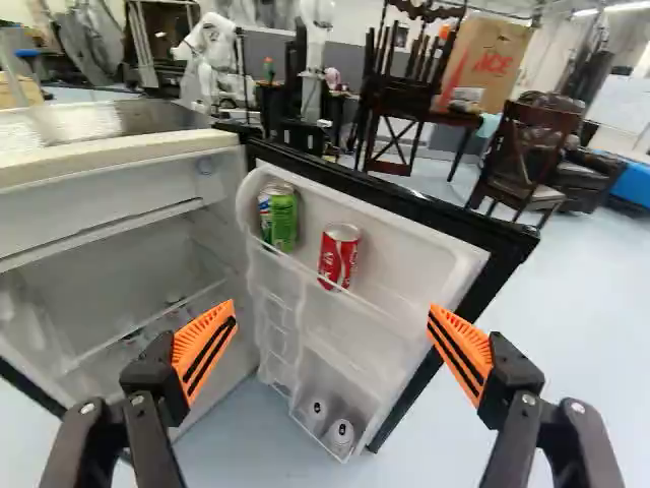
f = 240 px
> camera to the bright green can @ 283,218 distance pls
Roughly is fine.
0.4 metres or so.
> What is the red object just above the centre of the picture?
It is a red drink can.
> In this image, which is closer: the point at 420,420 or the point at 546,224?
The point at 420,420, by the look of it.
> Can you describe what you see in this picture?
Two orange-tipped gripper fingers are in front of an open small fridge with drink cans in its door, in a room with robot arms and stacked furniture in the background.
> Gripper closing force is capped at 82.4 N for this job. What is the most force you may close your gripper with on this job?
The gripper closing force is capped at 82.4 N.
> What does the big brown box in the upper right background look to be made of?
It looks like cardboard.
